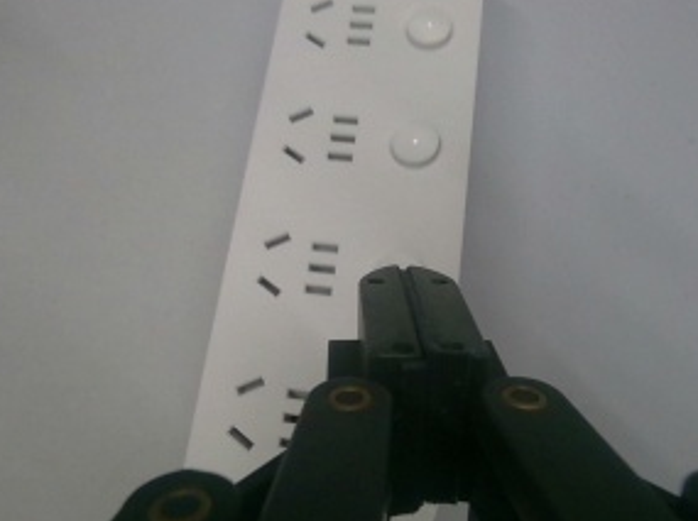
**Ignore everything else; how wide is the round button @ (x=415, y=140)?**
0.014 m

